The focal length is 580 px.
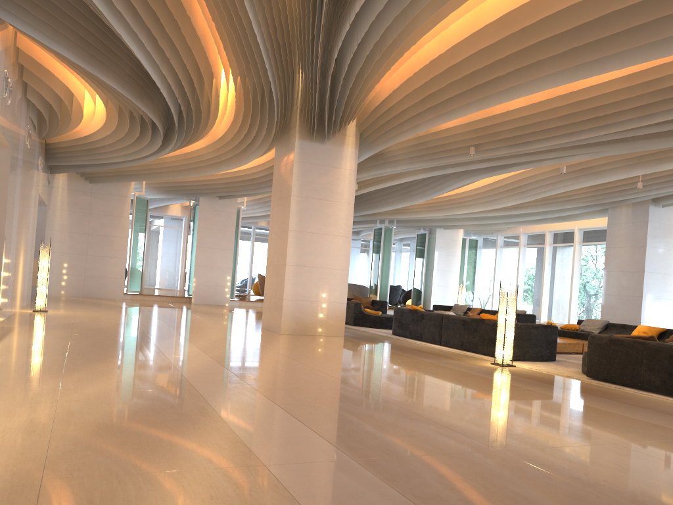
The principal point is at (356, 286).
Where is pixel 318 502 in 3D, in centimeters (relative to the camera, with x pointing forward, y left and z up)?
(252, 17, -93)

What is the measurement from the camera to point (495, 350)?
27.1ft

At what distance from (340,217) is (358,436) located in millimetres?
7538

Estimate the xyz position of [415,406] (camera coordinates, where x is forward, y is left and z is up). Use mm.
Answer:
(4824, -488, -992)

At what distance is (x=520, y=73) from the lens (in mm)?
7137

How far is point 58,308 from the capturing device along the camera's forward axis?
12479 millimetres

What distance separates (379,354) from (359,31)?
430cm

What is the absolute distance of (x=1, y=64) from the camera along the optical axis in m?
7.20

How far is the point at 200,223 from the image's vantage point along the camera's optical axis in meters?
19.2

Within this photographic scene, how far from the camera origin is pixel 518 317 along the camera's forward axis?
15.3 meters

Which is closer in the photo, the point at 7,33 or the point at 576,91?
the point at 7,33

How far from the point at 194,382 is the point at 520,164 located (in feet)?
28.0

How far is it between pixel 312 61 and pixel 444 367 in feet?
15.1

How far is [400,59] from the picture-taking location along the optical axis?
8019 millimetres

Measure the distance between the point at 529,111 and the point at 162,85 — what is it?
5.51m

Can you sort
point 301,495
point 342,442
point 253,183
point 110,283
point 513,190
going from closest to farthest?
point 301,495
point 342,442
point 513,190
point 253,183
point 110,283

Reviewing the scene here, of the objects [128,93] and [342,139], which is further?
[342,139]

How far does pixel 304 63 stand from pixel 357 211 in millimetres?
12559

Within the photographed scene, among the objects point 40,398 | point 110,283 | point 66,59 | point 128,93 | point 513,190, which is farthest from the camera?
point 110,283

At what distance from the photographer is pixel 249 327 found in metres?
11.5

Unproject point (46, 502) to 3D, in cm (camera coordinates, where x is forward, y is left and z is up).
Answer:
(230, 122, -85)

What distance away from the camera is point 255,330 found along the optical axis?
10861mm
